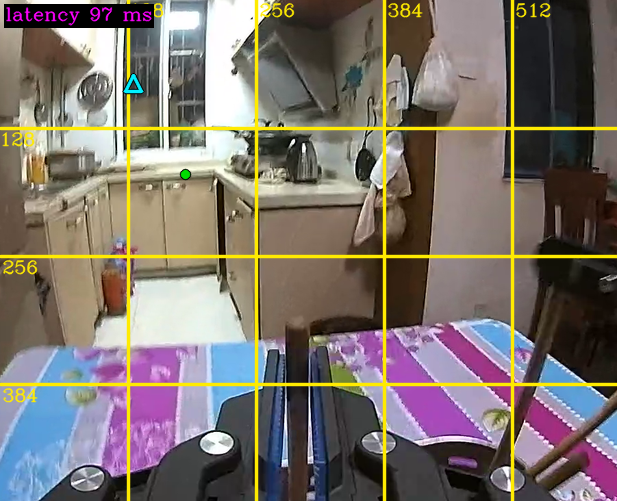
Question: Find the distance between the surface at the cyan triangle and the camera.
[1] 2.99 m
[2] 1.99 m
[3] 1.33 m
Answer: 1

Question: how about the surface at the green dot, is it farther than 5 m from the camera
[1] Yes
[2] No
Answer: 2

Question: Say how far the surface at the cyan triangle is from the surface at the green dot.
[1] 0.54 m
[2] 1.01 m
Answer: 2

